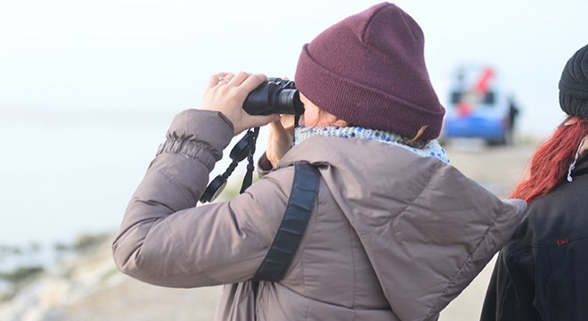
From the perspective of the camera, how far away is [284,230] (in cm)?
182

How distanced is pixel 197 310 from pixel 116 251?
4870mm

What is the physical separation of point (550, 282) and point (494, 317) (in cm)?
31

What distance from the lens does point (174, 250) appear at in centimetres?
182

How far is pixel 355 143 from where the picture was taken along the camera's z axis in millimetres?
1899

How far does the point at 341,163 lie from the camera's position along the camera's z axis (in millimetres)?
1852

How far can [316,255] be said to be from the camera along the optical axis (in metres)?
1.86

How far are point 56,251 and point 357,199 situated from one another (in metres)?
14.1

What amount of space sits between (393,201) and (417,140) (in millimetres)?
229

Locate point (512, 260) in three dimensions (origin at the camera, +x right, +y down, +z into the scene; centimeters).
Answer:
(65, 30, 244)

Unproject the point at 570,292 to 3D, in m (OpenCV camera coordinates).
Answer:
(0.79, 0.38, 2.32)

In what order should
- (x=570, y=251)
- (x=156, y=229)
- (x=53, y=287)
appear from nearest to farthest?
1. (x=156, y=229)
2. (x=570, y=251)
3. (x=53, y=287)

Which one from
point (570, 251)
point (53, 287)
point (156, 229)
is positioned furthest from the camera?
point (53, 287)

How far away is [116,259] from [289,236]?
1.35 ft

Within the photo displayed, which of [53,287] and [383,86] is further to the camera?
[53,287]

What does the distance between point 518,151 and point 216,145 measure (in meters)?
16.0

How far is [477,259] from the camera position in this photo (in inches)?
77.7

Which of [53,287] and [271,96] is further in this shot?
[53,287]

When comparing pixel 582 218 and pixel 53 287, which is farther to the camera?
pixel 53 287

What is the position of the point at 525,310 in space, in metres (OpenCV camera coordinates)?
(0.70, 0.45, 2.46)

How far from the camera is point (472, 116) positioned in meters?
17.9

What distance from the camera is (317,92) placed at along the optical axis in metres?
1.95

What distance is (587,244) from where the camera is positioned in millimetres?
2309
